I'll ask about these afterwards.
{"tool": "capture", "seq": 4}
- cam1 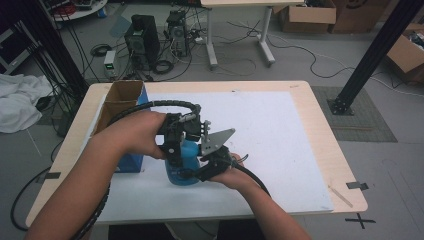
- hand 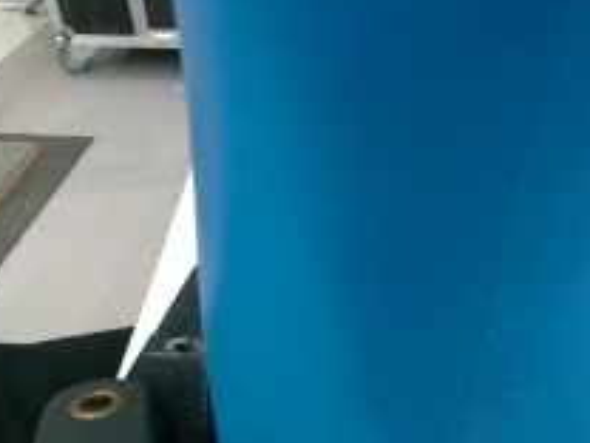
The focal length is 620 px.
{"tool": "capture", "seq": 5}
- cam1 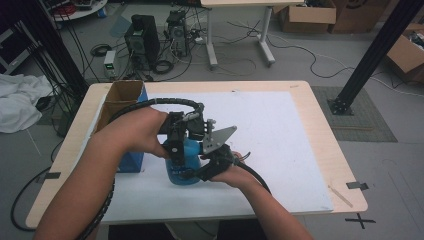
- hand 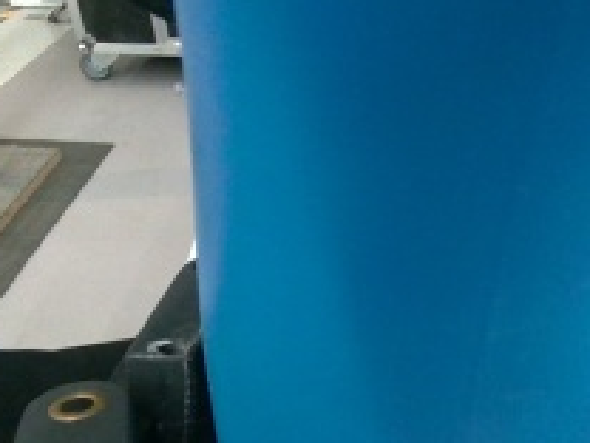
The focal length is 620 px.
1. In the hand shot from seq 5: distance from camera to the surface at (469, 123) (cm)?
around 4.3 centimetres
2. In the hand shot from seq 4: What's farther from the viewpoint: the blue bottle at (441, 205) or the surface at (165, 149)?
the surface at (165, 149)
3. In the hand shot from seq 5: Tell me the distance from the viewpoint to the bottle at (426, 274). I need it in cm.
around 4.9 centimetres
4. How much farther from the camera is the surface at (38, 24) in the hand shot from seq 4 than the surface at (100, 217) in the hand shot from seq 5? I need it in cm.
104.0 centimetres
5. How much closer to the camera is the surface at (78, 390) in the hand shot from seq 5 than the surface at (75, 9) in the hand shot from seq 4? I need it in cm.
203.2 centimetres
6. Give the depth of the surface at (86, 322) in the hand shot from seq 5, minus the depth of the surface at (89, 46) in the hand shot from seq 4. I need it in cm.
-93.4 centimetres
